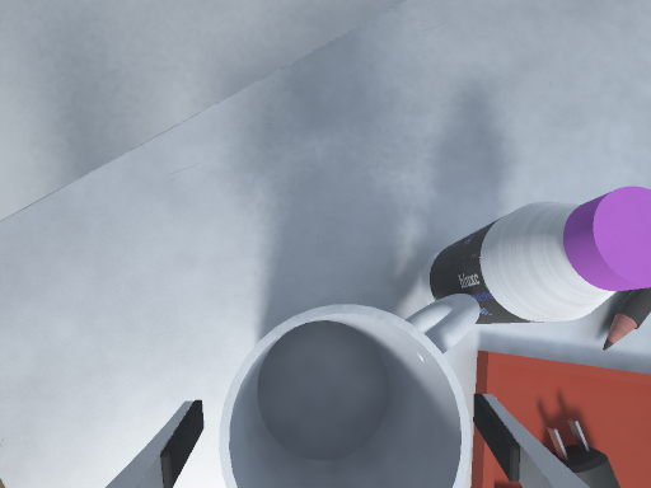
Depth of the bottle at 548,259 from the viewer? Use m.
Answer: 0.13 meters
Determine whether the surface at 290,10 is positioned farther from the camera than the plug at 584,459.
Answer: Yes
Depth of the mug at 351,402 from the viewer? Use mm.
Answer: 217 millimeters
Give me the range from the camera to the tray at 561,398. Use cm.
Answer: 23 centimeters
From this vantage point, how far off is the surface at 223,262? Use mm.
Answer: 231 millimeters
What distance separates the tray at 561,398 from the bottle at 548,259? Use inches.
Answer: 6 inches
